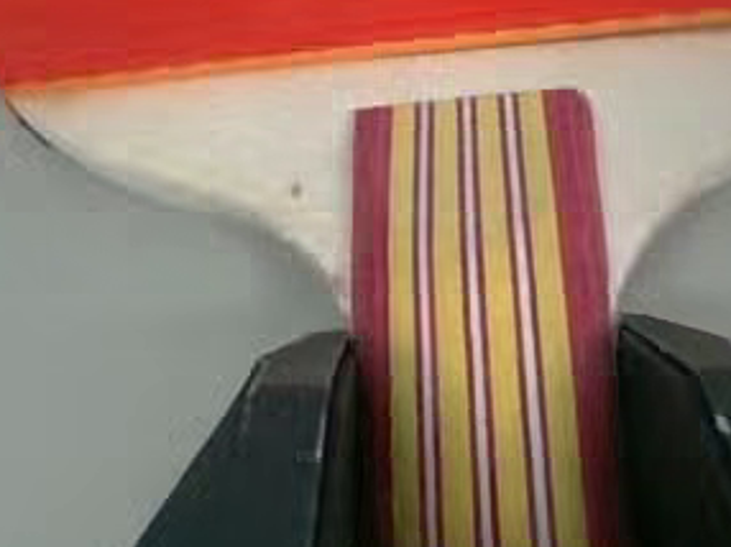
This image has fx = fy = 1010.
1. As seen in the photo, which lies farther from the camera: the surface at (550, 494) or the surface at (504, 3)?
Farther: the surface at (504, 3)
2. Give me the range from the camera to the surface at (584, 111). Answer in mm.
Approximately 104 mm.
3. How far is the surface at (343, 182) from me, looking through this camera, in mm?
About 106 mm.
4. What's the depth to the surface at (520, 42), in mm?
The depth is 111 mm.
5. The surface at (111, 210): less than 70 mm from camera? True or false?
false
6. distance camera the surface at (72, 244)
Answer in mm.
Roughly 125 mm from the viewpoint.
